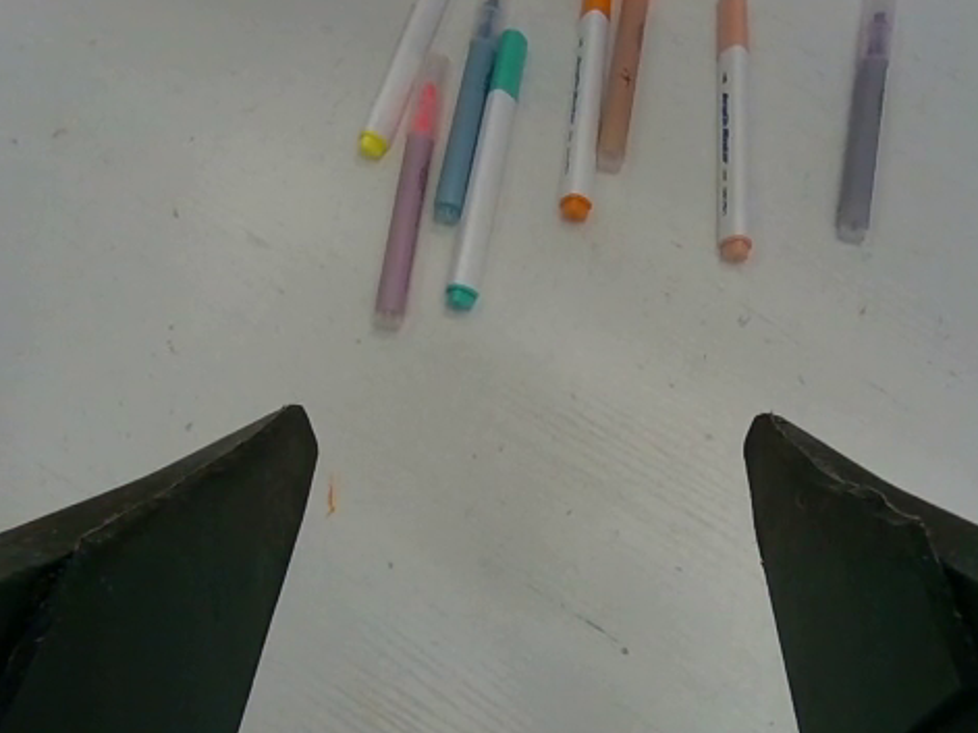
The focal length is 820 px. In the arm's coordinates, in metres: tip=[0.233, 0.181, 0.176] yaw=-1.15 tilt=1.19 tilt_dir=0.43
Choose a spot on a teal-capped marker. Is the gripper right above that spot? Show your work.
Teal-capped marker: at (503, 96)
Spot straight below the gripper: (554, 514)
Error right in the image ≈ -0.022 m
Error up in the image ≈ 0.167 m
Image right, in the arm's axes = (cos(yaw), sin(yaw)) = (cos(-1.15), sin(-1.15)) = (0.408, -0.913)
Image up, in the arm's axes = (-sin(yaw), cos(yaw)) = (0.913, 0.408)
Move = error right * image right + error up * image up = -0.022 * (0.408, -0.913) + 0.167 * (0.913, 0.408) = (0.143, 0.088) m
New position = tip + move = (0.233, 0.181) + (0.143, 0.088) = (0.376, 0.269) m
Distance to move = sqrt(0.143^2 + 0.088^2) = 0.168 m
Lined up (within 0.02 m)? 0.168 >= 0.02, so no
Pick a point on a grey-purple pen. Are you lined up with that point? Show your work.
Grey-purple pen: at (401, 241)
Spot straight below the gripper: (554, 514)
Error right in the image ≈ -0.060 m
Error up in the image ≈ 0.105 m
Image right, in the arm's axes = (cos(yaw), sin(yaw)) = (cos(-1.15), sin(-1.15)) = (0.408, -0.913)
Image up, in the arm's axes = (-sin(yaw), cos(yaw)) = (0.913, 0.408)
Move = error right * image right + error up * image up = -0.060 * (0.408, -0.913) + 0.105 * (0.913, 0.408) = (0.071, 0.098) m
New position = tip + move = (0.233, 0.181) + (0.071, 0.098) = (0.304, 0.279) m
Distance to move = sqrt(0.071^2 + 0.098^2) = 0.121 m
Lined up (within 0.02 m)? 0.121 >= 0.02, so no
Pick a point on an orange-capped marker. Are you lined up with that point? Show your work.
Orange-capped marker: at (582, 148)
Spot straight below the gripper: (554, 514)
Error right in the image ≈ 0.011 m
Error up in the image ≈ 0.146 m
Image right, in the arm's axes = (cos(yaw), sin(yaw)) = (cos(-1.15), sin(-1.15)) = (0.408, -0.913)
Image up, in the arm's axes = (-sin(yaw), cos(yaw)) = (0.913, 0.408)
Move = error right * image right + error up * image up = 0.011 * (0.408, -0.913) + 0.146 * (0.913, 0.408) = (0.138, 0.050) m
New position = tip + move = (0.233, 0.181) + (0.138, 0.050) = (0.371, 0.231) m
Distance to move = sqrt(0.138^2 + 0.050^2) = 0.147 m
Lined up (within 0.02 m)? 0.147 >= 0.02, so no
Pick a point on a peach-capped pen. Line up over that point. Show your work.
Peach-capped pen: at (623, 79)
Spot straight below the gripper: (554, 514)
Error right in the image ≈ 0.028 m
Error up in the image ≈ 0.176 m
Image right, in the arm's axes = (cos(yaw), sin(yaw)) = (cos(-1.15), sin(-1.15)) = (0.408, -0.913)
Image up, in the arm's axes = (-sin(yaw), cos(yaw)) = (0.913, 0.408)
Move = error right * image right + error up * image up = 0.028 * (0.408, -0.913) + 0.176 * (0.913, 0.408) = (0.172, 0.046) m
New position = tip + move = (0.233, 0.181) + (0.172, 0.046) = (0.405, 0.227) m
Distance to move = sqrt(0.172^2 + 0.046^2) = 0.178 m
Lined up already (within 0.02 m)? 0.178 >= 0.02, so no
